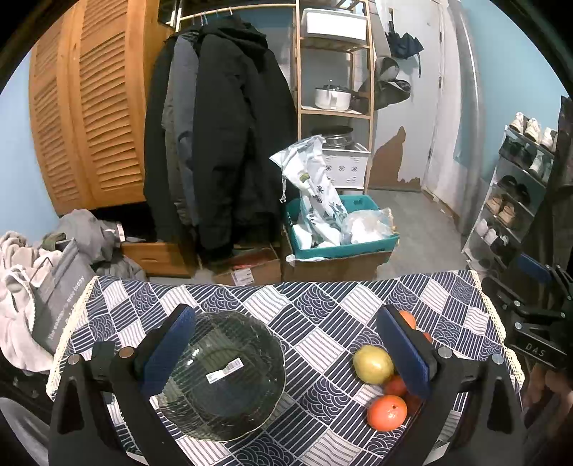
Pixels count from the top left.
teal bin in view = Yes
the wooden shelf at (334, 113) ↔ point (257, 266) distance = 62.0cm
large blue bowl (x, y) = Not visible
blue patterned tablecloth pixel = (322, 315)
